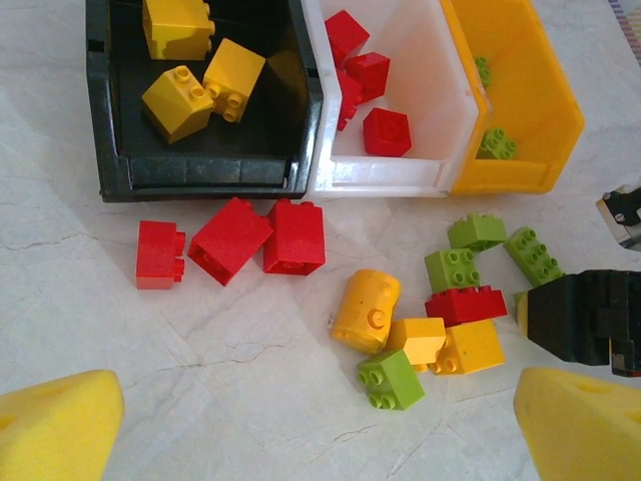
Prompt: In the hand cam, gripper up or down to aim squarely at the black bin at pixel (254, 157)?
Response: Looks like up.

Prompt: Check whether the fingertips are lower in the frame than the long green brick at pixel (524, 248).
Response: Yep.

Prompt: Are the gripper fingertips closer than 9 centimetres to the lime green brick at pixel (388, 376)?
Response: nope

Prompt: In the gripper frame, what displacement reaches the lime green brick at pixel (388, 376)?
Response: The gripper should go 4.4 centimetres right, 10.4 centimetres down and 10.9 centimetres forward.

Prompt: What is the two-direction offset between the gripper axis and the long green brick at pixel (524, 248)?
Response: The in-plane displacement from the gripper axis to the long green brick at pixel (524, 248) amounts to 18.5 centimetres right and 8.4 centimetres down.

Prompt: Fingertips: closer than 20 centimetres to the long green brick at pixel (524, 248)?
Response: nope

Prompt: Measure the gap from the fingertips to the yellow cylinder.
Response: Approximately 15.8 centimetres.

